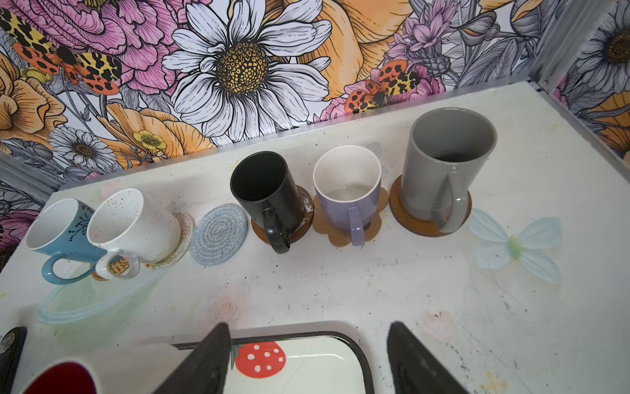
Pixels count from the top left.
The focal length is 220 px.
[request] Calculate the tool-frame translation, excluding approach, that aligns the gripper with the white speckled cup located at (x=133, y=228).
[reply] Left by 0.243 meters and down by 0.075 meters
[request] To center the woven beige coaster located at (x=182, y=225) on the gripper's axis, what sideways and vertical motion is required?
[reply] Left by 0.233 meters and down by 0.126 meters
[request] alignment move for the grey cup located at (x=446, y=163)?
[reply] Right by 0.139 meters and up by 0.026 meters
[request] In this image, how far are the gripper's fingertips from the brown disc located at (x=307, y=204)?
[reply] Approx. 0.281 meters
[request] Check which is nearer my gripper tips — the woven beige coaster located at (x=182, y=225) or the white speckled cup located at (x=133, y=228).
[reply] The white speckled cup
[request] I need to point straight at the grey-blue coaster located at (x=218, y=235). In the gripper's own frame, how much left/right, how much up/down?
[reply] Left by 0.153 meters and down by 0.126 meters
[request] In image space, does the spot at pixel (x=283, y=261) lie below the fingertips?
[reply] No
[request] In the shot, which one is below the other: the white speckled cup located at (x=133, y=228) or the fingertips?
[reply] The fingertips
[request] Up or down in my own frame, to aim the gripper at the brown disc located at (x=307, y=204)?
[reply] Down
